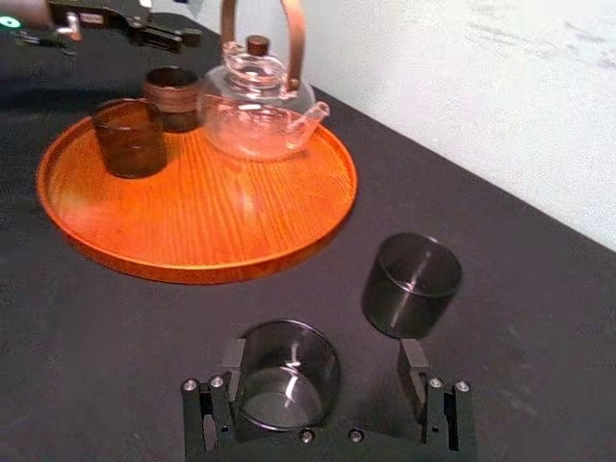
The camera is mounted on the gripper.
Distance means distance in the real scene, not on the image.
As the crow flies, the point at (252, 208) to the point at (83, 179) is 7 inches.
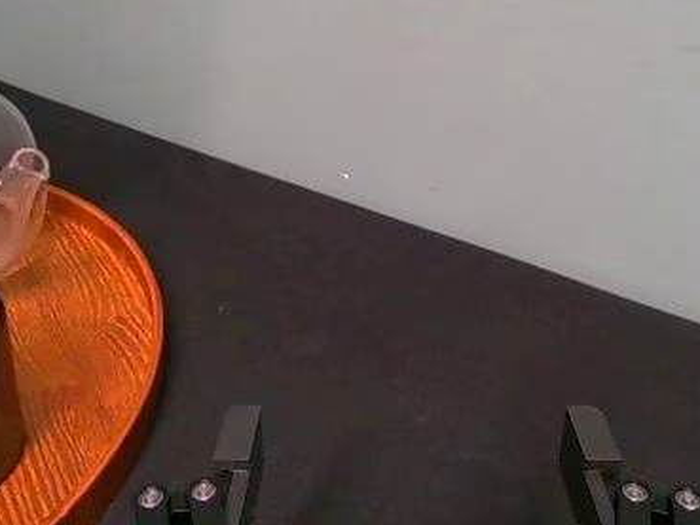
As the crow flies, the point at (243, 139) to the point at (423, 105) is 6 inches.
